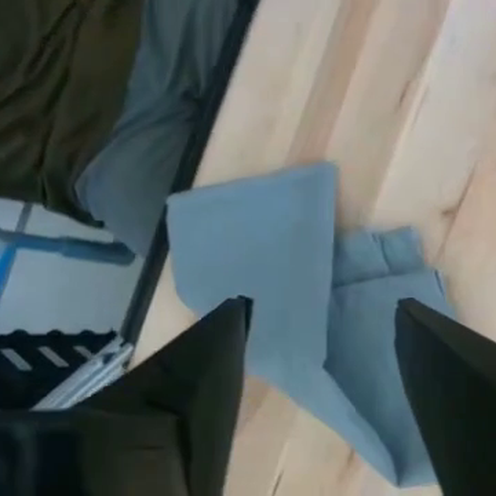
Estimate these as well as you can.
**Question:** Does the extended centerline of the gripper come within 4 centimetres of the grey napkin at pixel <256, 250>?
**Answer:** no

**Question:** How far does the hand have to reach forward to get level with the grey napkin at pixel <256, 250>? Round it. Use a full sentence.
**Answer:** Looking down the gripper's axis, the fingertips are behind the grey napkin at pixel <256, 250> by 17 centimetres.

